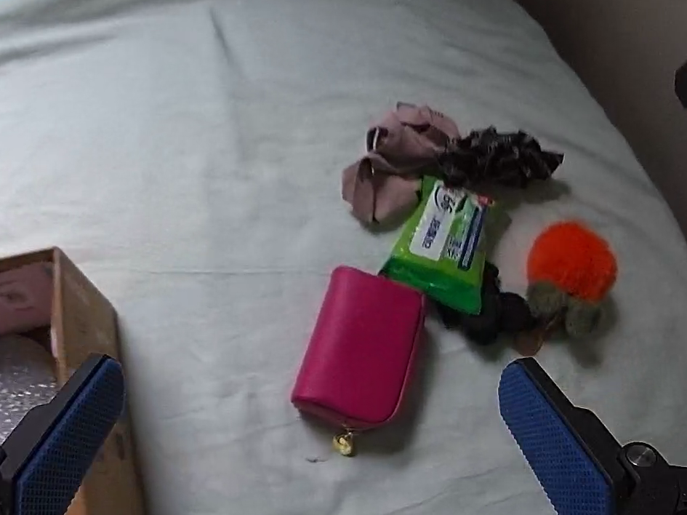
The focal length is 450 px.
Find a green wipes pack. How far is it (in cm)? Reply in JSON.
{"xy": [448, 242], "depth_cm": 30.9}
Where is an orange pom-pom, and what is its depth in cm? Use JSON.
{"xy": [572, 260], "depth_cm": 29.3}
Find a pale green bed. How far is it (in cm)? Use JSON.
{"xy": [169, 115], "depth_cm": 41.8}
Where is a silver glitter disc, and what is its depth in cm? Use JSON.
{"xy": [9, 391], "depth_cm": 26.0}
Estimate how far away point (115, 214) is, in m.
0.359
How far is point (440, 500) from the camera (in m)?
0.244
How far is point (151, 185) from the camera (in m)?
0.374
